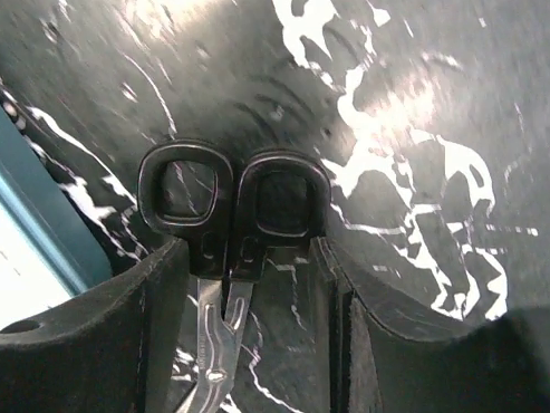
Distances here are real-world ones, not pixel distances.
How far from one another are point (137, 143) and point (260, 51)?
47 mm

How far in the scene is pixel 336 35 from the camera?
127 millimetres

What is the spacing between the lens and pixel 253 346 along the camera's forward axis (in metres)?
0.170

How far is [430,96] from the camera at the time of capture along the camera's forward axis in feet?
0.441

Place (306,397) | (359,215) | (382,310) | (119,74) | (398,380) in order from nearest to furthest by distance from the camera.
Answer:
1. (398,380)
2. (382,310)
3. (119,74)
4. (359,215)
5. (306,397)

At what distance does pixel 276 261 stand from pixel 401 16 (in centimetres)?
8.8

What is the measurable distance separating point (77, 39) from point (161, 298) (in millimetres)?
78

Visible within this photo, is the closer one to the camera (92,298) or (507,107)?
(92,298)

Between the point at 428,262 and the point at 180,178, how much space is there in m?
0.092

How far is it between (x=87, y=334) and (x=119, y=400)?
1.9 cm

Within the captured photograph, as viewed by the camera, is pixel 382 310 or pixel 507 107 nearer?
pixel 382 310

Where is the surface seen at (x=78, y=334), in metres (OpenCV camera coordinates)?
(-0.029, 0.019, 0.065)

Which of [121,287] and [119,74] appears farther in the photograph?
[119,74]

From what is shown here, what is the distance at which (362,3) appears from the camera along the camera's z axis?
0.123m

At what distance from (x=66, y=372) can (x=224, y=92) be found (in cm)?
9.4

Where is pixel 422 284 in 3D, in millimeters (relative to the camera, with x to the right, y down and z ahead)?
(54, 28, 162)

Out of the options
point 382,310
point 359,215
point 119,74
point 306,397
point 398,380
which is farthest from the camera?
point 306,397

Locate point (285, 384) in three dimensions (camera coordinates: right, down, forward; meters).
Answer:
(0.004, 0.072, 0.179)

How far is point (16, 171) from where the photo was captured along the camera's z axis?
122 mm

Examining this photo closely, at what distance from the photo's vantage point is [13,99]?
0.130m

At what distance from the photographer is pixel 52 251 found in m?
0.124

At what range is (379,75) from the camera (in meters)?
0.132

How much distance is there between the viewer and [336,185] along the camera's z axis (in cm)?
14.5
